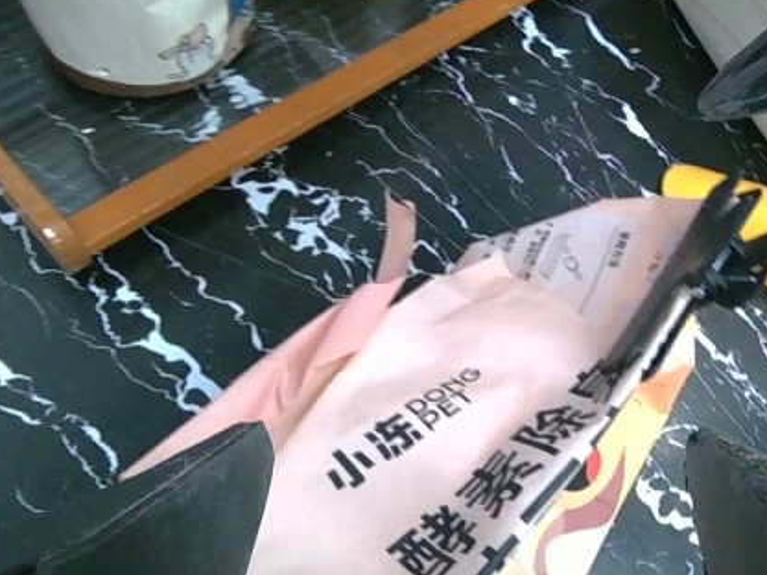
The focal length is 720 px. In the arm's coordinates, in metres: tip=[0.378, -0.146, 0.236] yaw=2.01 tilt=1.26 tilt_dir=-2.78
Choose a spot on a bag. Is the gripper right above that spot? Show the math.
Bag: pixel (424, 553)
Spot straight below the gripper: (410, 506)
Offset right in the image: about 0.003 m
Offset up in the image: about -0.014 m
Image right, in the arm's axes = (cos(yaw), sin(yaw)) = (cos(2.01), sin(2.01)) = (-0.425, 0.905)
Image up, in the arm's axes = (-sin(yaw), cos(yaw)) = (-0.905, -0.425)
Move = offset right * image right + offset up * image up = 0.003 * (-0.425, 0.905) + (-0.014) * (-0.905, -0.425) = (0.011, 0.009) m
New position = tip + move = (0.378, -0.146) + (0.011, 0.009) = (0.389, -0.137) m
Distance to move = sqrt(0.011^2 + 0.009^2) = 0.014 m
Lined up (within 0.02 m)? 0.014 < 0.02, so yes
